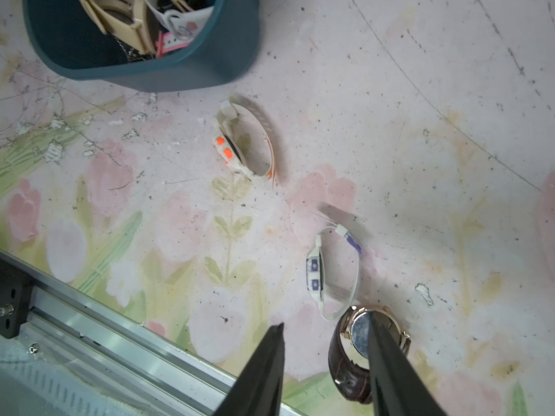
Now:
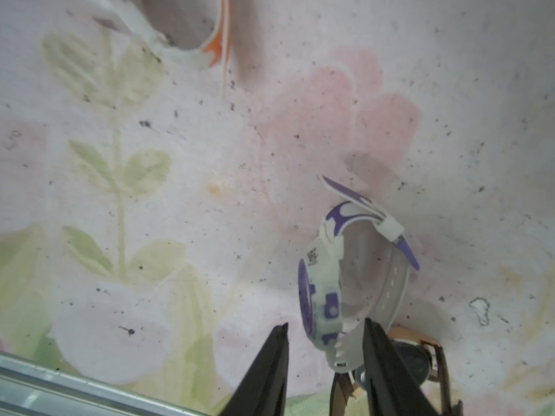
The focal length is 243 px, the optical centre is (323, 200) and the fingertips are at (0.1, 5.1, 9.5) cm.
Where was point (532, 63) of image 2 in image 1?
[399, 156]
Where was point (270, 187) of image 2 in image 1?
[293, 226]
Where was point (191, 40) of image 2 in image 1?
[262, 171]
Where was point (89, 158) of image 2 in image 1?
[220, 222]
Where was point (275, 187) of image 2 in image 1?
[296, 226]
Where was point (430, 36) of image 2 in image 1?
[351, 154]
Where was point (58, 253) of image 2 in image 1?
[200, 272]
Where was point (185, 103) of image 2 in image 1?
[258, 195]
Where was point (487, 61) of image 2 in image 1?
[378, 158]
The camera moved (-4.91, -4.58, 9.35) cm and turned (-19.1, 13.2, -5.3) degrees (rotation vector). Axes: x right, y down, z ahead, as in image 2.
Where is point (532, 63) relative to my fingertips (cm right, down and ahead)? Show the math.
Match in image 1: (399, 156)
Lens distortion: small
With the camera's turn undone = (399, 156) rotated by (19.1, -13.2, 5.3) degrees = (354, 73)
Parallax in x = 354 − 532 = -178 px
Pixels from centre = 354 − 323 = 31 px
Depth = (focal length × move right − pixels from centre × move ahead) / parallax = (243 × (-4.91) − 31 × 9.35) / (-178) = (-1193.13 − 289.85) / (-178) = -1482.98 / (-178) = 8.3 cm
Right of the camera ≈ 7.2 cm
Down from the camera ≈ -4.4 cm
From the fingertips = (right, down, depth) − fingertips = (7.2, -4.4, 8.3) − (0.1, 5.1, 9.5) = (7.1, -9.5, -1.2) cm
Is that point where the fingertips would close? no
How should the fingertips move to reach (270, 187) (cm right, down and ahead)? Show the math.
Match in image 1: (293, 226)
Lens distortion: small
With the camera's turn undone = (293, 226) rotated by (19.1, -13.2, 5.3) degrees = (233, 137)
Parallax in y = 137 − 187 = -50 px
Pixels from centre = 137 − 200 = -63 px
Depth = (focal length × move down − pixels from centre × move ahead) / parallax = (243 × (-4.58) − (-63) × 9.35) / (-50) = (-1112.94 − (-589.05)) / (-50) = -523.89 / (-50) = 10.5 cm
Right of the camera = (x − centre x) × depth / focal length = (270 − 323) × 10.5 / 243 = -2.3 cm
Down from the camera = (y − centre y) × depth / focal length = (187 − 200) × 10.5 / 243 = -0.6 cm
From the fingertips = (right, down, depth) − fingertips = (-2.3, -0.6, 10.5) − (0.1, 5.1, 9.5) = (-2.4, -5.7, 1.0) cm
Is that point where the fingertips would close? no
